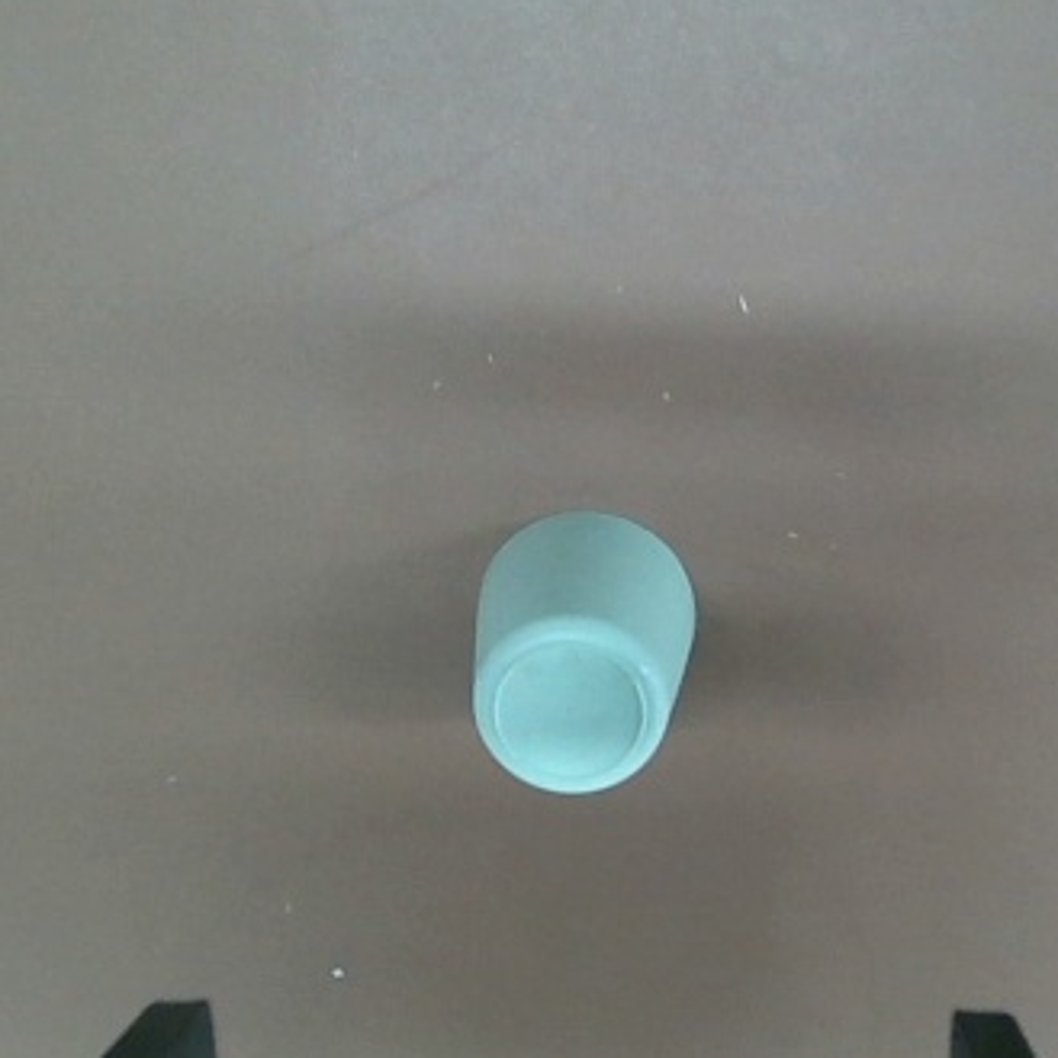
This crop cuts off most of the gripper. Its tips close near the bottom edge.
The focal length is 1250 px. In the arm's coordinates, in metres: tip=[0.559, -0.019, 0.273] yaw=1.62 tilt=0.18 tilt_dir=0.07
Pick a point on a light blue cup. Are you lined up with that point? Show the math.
Light blue cup: pixel (586, 612)
Spot straight below the gripper: (631, 532)
Error right in the picture ~ -0.011 m
Error up in the picture ~ -0.008 m
Picture right, in the arm's axes = (cos(yaw), sin(yaw)) = (cos(1.62), sin(1.62)) = (-0.049, 0.999)
Picture up, in the arm's axes = (-sin(yaw), cos(yaw)) = (-0.999, -0.049)
Move = error right * picture right + error up * picture up = -0.011 * (-0.049, 0.999) + (-0.008) * (-0.999, -0.049) = (0.009, -0.011) m
Target = tip + move = (0.559, -0.019) + (0.009, -0.011) = (0.568, -0.030) m
Distance to move = sqrt(0.009**2 + (-0.011)**2) = 0.014 m
Lined up (within 0.02 m)? 0.014 < 0.02, so yes
